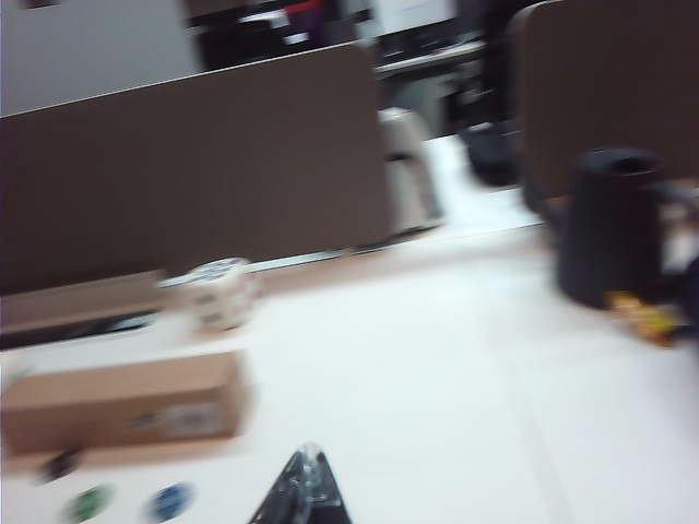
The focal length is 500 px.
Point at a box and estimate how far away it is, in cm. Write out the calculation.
Pixel: (180, 399)
Endpoints: (120, 365), (126, 444)
Apparent size = sqrt((126 - 120)^2 + (444 - 365)^2) = 79 px
Physical size ≈ 8.7 cm
Depth = focal length * physical size / apparent size = 500 * 8.7 / 79 = 55.1 cm
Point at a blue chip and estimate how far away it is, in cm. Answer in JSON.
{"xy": [170, 501], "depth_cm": 47.7}
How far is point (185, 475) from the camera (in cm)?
50.4
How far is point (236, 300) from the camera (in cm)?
72.9
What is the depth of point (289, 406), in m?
0.567
